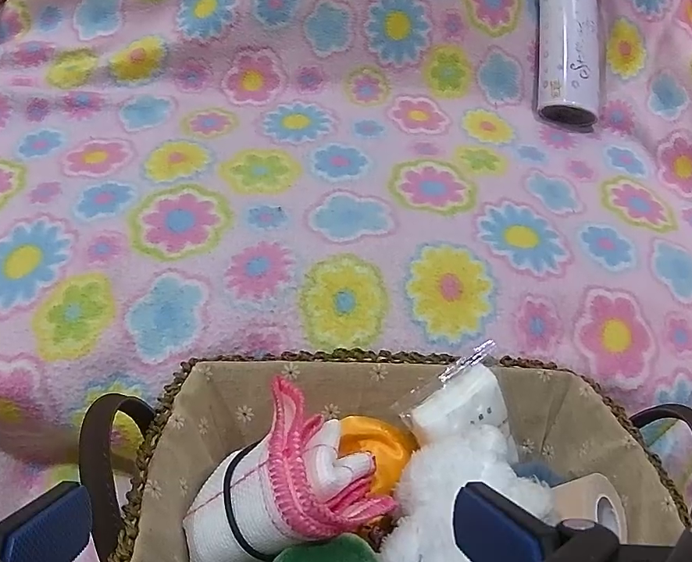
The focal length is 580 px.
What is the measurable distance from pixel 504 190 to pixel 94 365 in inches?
12.58

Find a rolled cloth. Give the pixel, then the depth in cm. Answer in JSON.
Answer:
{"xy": [237, 506], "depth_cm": 21.0}

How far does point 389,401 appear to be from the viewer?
308 millimetres

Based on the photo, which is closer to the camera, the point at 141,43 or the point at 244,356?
the point at 244,356

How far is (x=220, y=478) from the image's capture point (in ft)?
0.761

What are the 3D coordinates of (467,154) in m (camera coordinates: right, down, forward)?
(0.104, -0.109, 0.482)

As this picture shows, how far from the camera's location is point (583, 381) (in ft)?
1.011

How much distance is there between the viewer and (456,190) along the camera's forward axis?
43.1 centimetres

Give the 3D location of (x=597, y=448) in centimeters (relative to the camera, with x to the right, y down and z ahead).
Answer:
(13.7, 8.5, 28.2)

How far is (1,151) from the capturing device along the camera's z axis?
1.388 ft

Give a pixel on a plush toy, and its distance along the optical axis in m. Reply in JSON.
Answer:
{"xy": [433, 530], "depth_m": 0.218}

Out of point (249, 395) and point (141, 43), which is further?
point (141, 43)

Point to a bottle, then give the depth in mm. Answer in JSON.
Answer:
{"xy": [568, 43], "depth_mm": 518}

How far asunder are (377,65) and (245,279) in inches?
12.77

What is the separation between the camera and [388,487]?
10.63 inches

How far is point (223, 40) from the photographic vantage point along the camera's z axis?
52.8 centimetres

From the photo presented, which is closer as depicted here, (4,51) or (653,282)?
(653,282)

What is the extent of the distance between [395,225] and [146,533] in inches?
9.80

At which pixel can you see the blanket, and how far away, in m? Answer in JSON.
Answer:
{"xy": [191, 172], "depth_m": 0.422}

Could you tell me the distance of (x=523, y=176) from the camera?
0.459 meters

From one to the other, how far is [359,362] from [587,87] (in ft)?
1.284

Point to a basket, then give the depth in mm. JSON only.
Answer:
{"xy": [208, 391], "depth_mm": 289}
